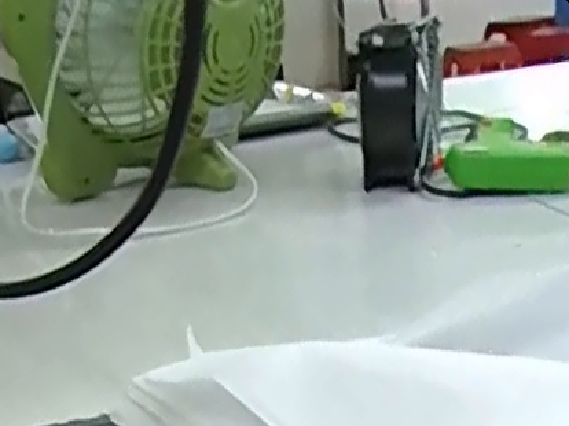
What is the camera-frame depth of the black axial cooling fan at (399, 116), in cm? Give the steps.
Edges: (397, 21), (401, 187)
Real span parallel to the image plane: about 12.6 cm
Span in the image = sqrt((401 - 397)^2 + (187 - 21)^2) = 166 px
Focal length: about 910 px
Distance = focal length * real span / span in the image = 910 * 12.6 / 166 = 69.1 cm
